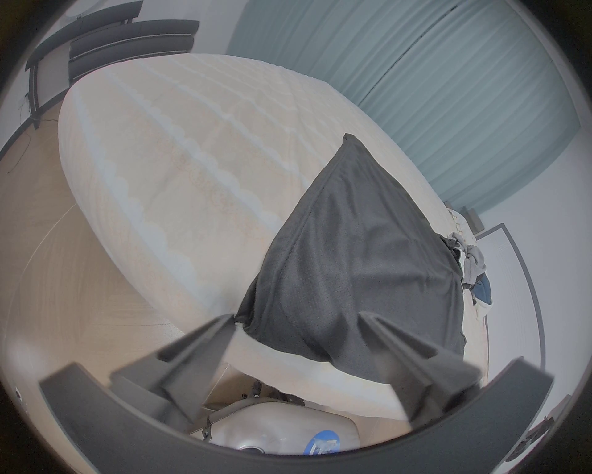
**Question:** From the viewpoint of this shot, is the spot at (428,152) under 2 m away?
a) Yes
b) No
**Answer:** a) Yes

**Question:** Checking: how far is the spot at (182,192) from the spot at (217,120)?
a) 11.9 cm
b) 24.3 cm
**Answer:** a) 11.9 cm

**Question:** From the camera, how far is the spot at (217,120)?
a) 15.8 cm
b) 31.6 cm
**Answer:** a) 15.8 cm

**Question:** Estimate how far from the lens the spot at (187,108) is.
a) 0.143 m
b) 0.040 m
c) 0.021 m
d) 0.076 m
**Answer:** a) 0.143 m

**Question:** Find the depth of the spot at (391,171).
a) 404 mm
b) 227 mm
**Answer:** a) 404 mm

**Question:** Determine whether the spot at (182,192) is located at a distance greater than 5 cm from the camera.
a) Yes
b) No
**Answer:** a) Yes

